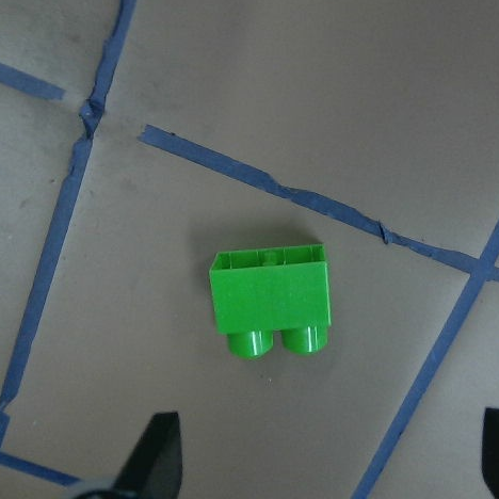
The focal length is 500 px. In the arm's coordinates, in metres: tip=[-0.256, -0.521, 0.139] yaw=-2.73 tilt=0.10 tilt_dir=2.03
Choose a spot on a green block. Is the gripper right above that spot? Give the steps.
Green block: at (267, 290)
Where the gripper would land: (313, 309)
Error right in the picture ≈ -0.025 m
Error up in the picture ≈ 0.011 m
Picture right, in the arm's axes = (cos(yaw), sin(yaw)) = (cos(-2.73), sin(-2.73)) = (-0.916, -0.400)
Picture up, in the arm's axes = (-sin(yaw), cos(yaw)) = (0.400, -0.916)
Move = error right · picture right + error up · picture up = -0.025 · (-0.916, -0.400) + 0.011 · (0.400, -0.916) = (0.027, 0.000) m
Target = tip + move = (-0.256, -0.521) + (0.027, 0.000) = (-0.229, -0.521) m
Distance to move = √(0.027² + 0.000²) = 0.027 m
Lined up (within 0.02 m)? 0.027 ≥ 0.02, so no
